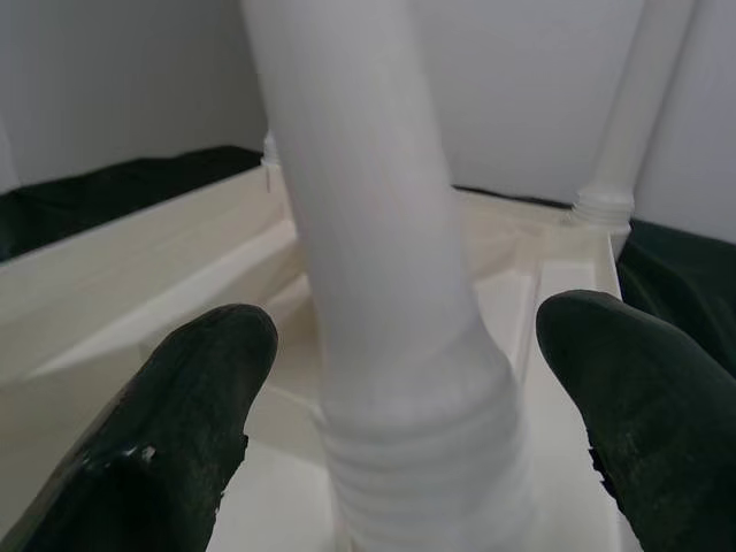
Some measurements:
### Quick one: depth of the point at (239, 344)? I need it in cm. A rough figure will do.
8 centimeters

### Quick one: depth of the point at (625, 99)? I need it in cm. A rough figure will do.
41 centimeters

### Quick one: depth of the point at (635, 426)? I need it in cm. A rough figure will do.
7 centimeters

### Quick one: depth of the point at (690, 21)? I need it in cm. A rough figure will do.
40 centimeters

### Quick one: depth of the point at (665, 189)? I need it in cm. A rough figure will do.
44 centimeters

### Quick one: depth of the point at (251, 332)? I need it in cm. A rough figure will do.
9 centimeters

